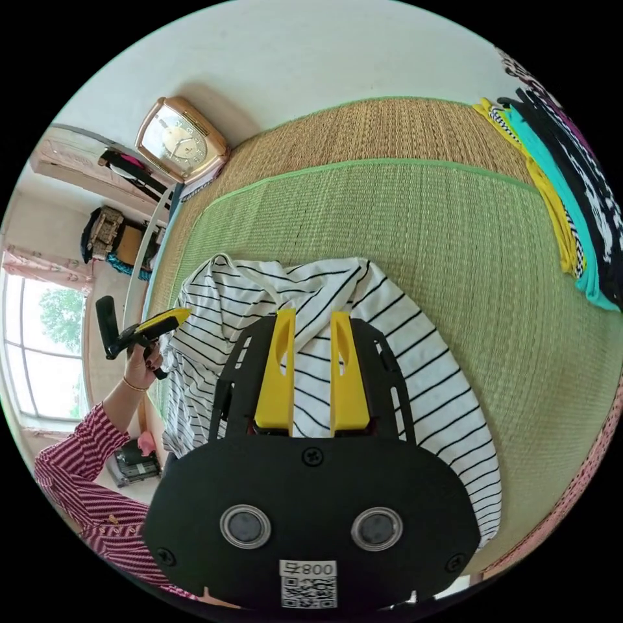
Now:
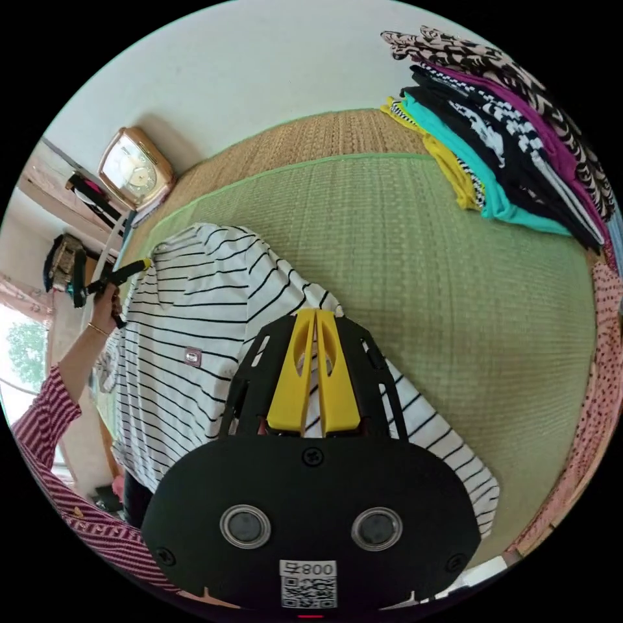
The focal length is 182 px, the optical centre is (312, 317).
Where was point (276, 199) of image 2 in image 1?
[381, 201]
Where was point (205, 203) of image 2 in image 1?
[278, 186]
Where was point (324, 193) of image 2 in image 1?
[442, 210]
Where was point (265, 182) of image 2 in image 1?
[362, 174]
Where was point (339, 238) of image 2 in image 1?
[461, 275]
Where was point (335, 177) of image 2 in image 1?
[450, 191]
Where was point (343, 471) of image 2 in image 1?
on the gripper
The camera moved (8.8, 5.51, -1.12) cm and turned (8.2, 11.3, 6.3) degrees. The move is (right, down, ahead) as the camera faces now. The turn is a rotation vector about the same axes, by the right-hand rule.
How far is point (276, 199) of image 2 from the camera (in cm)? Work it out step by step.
In image 1: (381, 201)
Lens distortion: too large to triangulate
Estimated depth ~ 24.2 cm
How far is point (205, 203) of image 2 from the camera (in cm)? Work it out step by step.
In image 1: (278, 186)
Lens distortion: too large to triangulate
Estimated depth ~ 31.1 cm
